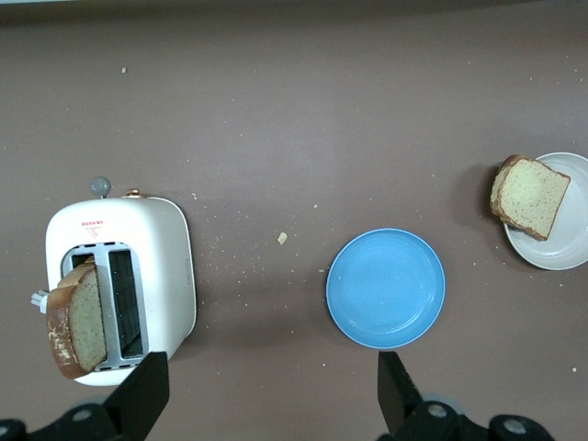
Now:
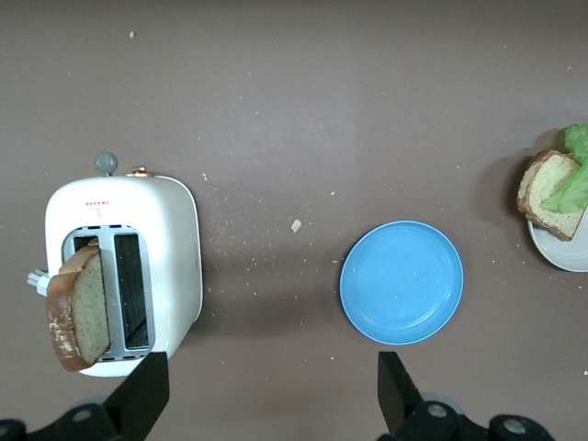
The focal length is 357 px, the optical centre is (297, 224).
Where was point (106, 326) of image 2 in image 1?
[102, 337]
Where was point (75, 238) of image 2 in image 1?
[73, 256]
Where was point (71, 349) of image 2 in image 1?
[69, 356]
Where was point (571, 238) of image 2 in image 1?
[546, 238]
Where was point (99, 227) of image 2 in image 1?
[95, 245]
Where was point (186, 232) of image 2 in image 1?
[177, 248]
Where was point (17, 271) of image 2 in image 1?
[22, 292]
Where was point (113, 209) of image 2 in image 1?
[107, 227]
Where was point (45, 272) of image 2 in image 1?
[47, 292]
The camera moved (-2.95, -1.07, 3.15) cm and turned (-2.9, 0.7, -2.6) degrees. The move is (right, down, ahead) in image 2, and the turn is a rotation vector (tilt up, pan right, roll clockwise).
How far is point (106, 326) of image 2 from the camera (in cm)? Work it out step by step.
Match in image 1: (102, 337)
Lens distortion: small
Corrected for the turn = (102, 337) rotated by (2.9, -0.7, 2.6) degrees = (95, 309)
Shift in y = 309 − 326 = -17 px
Pixels from centre = 309 − 224 = 85 px
Depth = (focal length × move down − pixels from centre × move ahead) / shift = (357 × (-1.07) − 85 × 3.15) / (-17) = (-381.99 − 267.75) / (-17) = -649.74 / (-17) = 38.2 cm
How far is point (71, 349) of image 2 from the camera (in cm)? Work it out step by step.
Match in image 1: (69, 356)
Lens distortion: small
Corrected for the turn = (69, 356) rotated by (2.9, -0.7, 2.6) degrees = (61, 326)
Shift in y = 326 − 349 = -23 px
Pixels from centre = 326 − 224 = 102 px
Depth = (focal length × move down − pixels from centre × move ahead) / shift = (357 × (-1.07) − 102 × 3.15) / (-23) = (-381.99 − 321.3) / (-23) = -703.29 / (-23) = 30.6 cm
